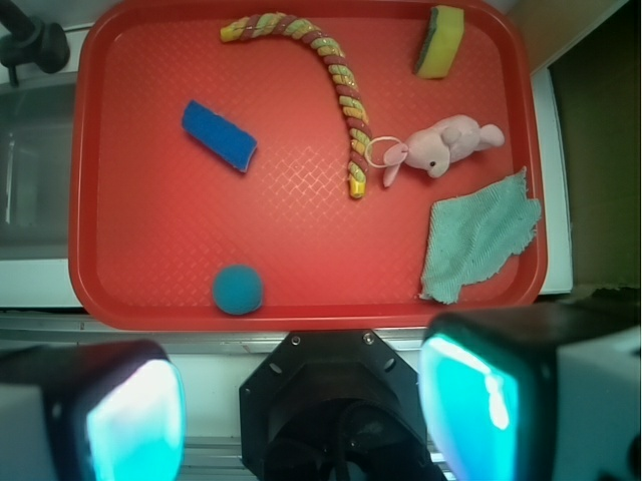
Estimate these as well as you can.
**how far away is the tray from the camera in this shot
(Unit: inches)**
11.2

**the blue sponge, width
(Unit: inches)**
1.1

